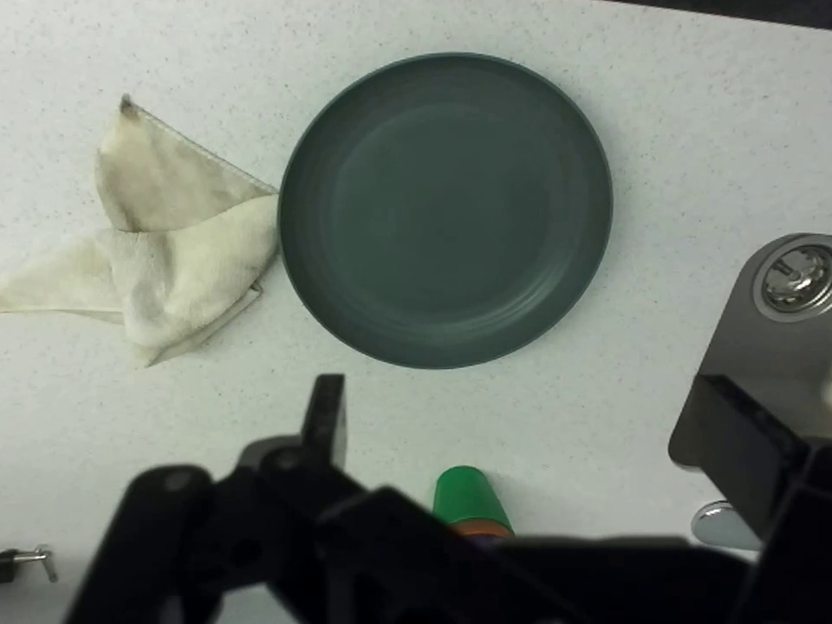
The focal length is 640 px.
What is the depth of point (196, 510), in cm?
10.1
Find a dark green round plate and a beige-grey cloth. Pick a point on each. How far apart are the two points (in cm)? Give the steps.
Dark green round plate: at (444, 209), depth ≈ 50.0 cm
Beige-grey cloth: at (163, 274), depth ≈ 48.6 cm
Offset in the image plane ≈ 22.2 cm
Depth offset = 50.0 - 48.6 = 1.4 cm
Straight-line distance = sqrt(offset in the image plane^2 + depth offset^2) = sqrt(22.2^2 + 1.4^2) = 22.2 cm
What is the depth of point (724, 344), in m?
0.586
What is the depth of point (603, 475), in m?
0.651
